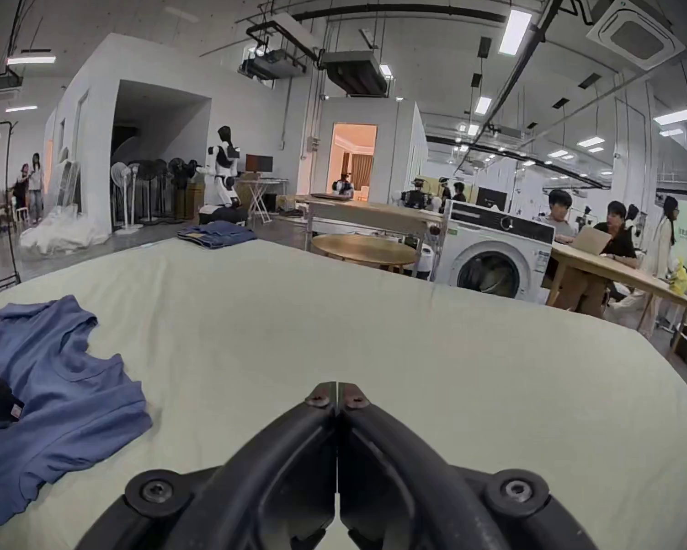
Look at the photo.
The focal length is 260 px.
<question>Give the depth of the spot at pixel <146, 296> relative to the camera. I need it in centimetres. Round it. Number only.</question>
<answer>47</answer>
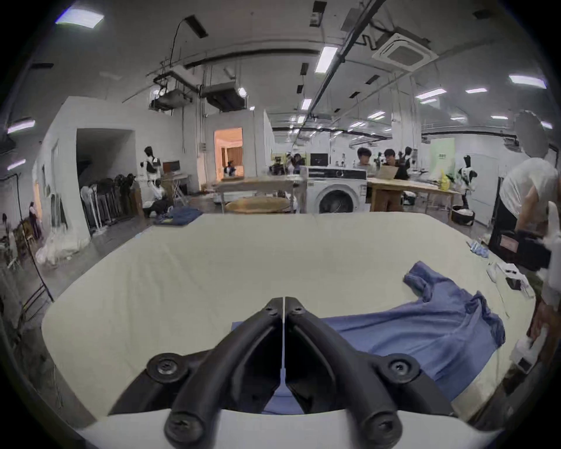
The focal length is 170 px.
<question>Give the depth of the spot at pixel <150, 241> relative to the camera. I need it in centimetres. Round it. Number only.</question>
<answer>63</answer>
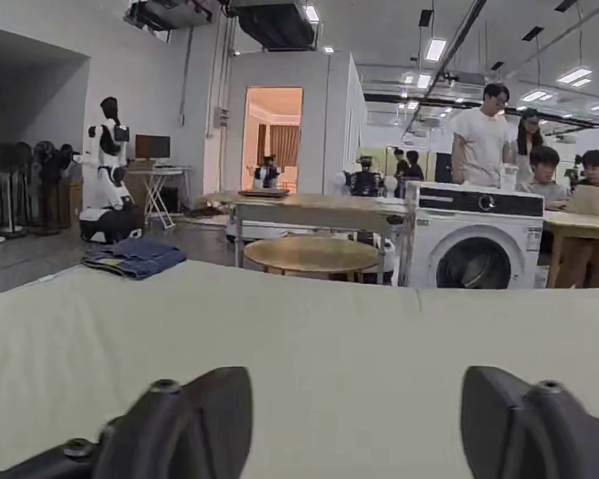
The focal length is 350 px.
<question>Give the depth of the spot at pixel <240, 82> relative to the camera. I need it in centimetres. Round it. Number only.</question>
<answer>620</answer>
